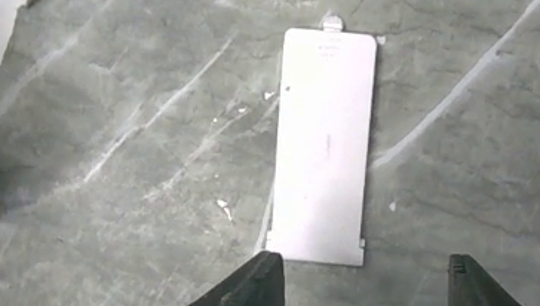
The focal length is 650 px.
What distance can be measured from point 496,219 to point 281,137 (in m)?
0.062

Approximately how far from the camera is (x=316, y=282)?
17.9 centimetres

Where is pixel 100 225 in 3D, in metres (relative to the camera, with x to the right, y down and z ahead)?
(-0.046, 0.020, 0.188)

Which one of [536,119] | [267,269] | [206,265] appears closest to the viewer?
[267,269]

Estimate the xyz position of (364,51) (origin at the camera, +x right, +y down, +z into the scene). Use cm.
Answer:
(2.5, -2.7, 16.8)

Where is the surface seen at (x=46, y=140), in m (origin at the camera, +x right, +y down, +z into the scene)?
(-0.059, -0.003, 0.187)

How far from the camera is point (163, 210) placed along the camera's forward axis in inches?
7.25

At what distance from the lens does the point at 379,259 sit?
175 mm

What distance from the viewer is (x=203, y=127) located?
17.9 centimetres

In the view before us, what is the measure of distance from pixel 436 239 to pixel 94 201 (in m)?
0.095

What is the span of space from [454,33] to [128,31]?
0.086m

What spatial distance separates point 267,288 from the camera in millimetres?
128

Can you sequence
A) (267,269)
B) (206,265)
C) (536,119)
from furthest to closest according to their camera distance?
(206,265) → (536,119) → (267,269)

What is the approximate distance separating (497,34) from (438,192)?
0.044m

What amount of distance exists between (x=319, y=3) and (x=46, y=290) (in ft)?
0.363

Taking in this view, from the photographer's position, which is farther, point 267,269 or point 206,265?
point 206,265

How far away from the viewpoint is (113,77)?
0.182 meters

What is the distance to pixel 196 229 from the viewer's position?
0.601 feet

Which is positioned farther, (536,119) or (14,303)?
(14,303)

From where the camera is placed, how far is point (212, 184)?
0.593 ft

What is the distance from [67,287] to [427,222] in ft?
0.338

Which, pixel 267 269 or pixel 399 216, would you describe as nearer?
pixel 267 269

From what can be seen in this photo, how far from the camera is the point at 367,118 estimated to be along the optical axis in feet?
0.559
